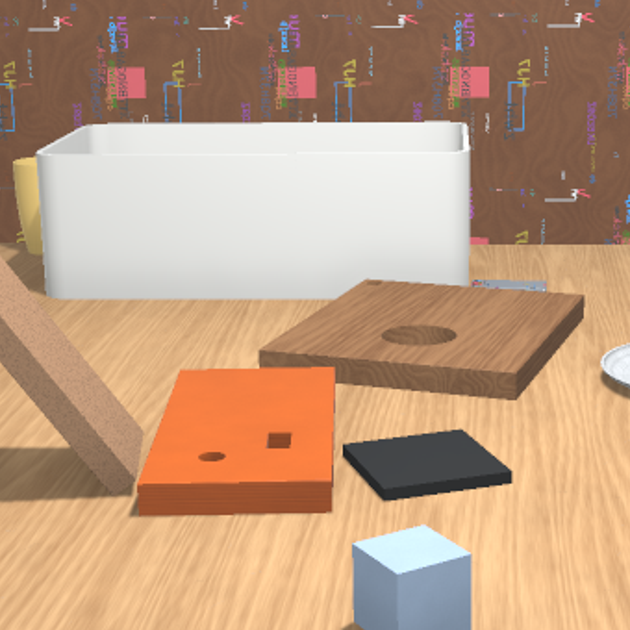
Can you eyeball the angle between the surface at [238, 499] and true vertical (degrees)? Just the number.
0
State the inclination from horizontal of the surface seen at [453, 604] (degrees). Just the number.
90
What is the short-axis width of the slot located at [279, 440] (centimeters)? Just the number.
1.3
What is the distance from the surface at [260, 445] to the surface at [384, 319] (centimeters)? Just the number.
26.1
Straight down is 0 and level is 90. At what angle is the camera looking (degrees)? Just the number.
75
